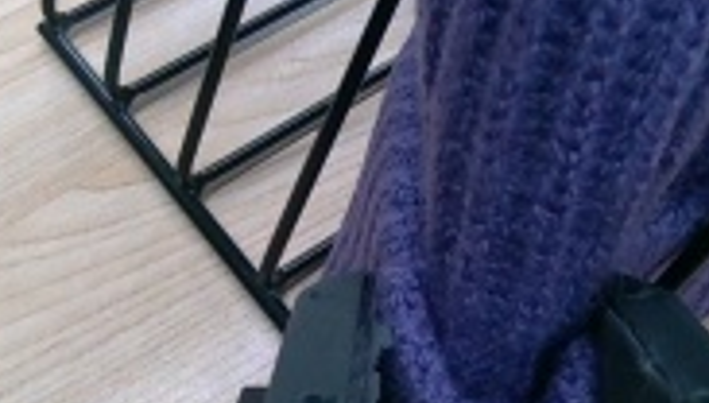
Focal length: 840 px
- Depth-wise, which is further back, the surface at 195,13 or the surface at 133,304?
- The surface at 195,13
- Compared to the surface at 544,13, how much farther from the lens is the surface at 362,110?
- 5.5 inches
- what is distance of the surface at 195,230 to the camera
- 7.5 inches
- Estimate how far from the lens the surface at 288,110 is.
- 8.2 inches
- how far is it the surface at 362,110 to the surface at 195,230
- 2.0 inches
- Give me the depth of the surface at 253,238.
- 7.5 inches
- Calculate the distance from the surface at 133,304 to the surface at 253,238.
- 1.2 inches
